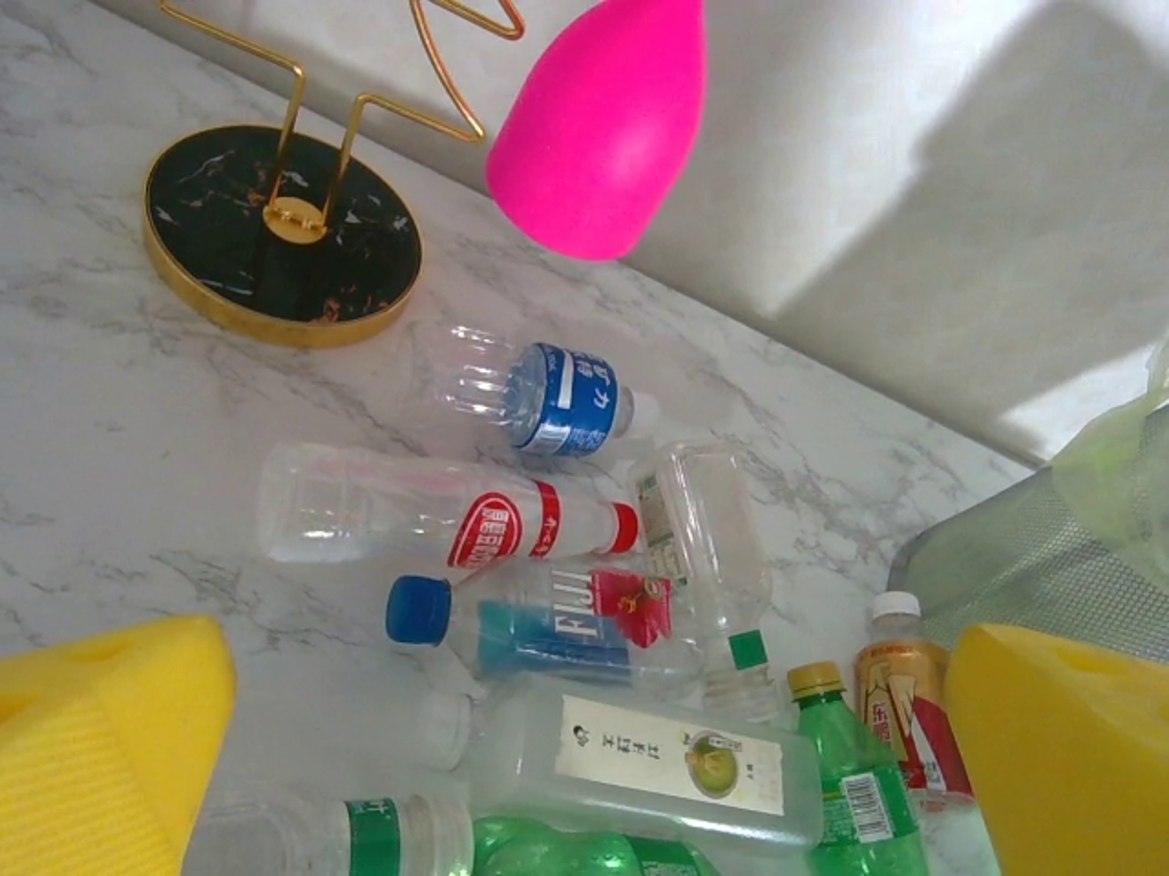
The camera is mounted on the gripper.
Tell me which of the blue label at <578, 411> and the green bottle at <514, 847> sits nearer to the lens. the green bottle
Which has the larger distance to the camera, the white label at <618, 747> or the yellow cap at <810, 679>? The yellow cap is further away.
How wide must the gripper open to fit around the white label at <618, 747>? 1.2in or so.
